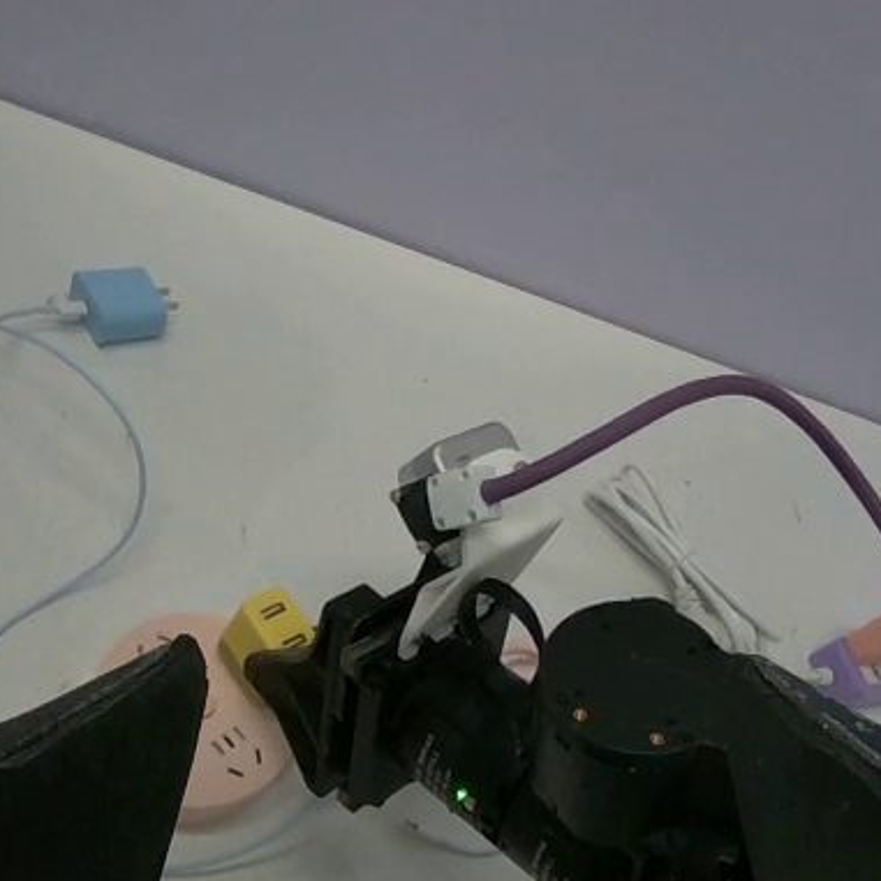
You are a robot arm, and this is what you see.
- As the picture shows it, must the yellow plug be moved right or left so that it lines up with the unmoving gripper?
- right
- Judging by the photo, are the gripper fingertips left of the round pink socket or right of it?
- right
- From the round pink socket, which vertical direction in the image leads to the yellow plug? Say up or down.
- up
